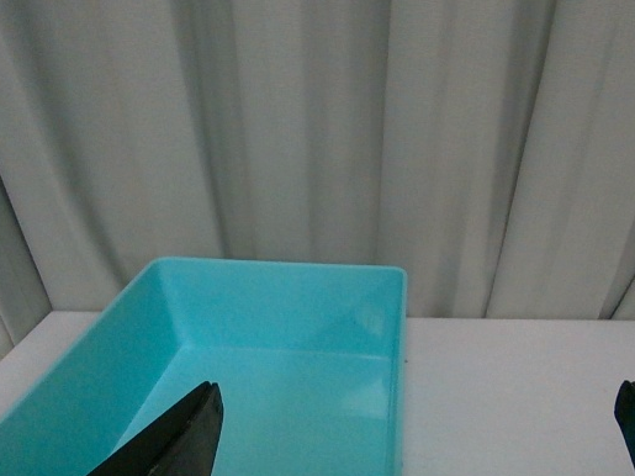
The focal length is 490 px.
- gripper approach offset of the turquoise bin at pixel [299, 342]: 32.5 centimeters
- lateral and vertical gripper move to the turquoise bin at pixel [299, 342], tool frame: 7.8 centimeters left; 23.3 centimeters down
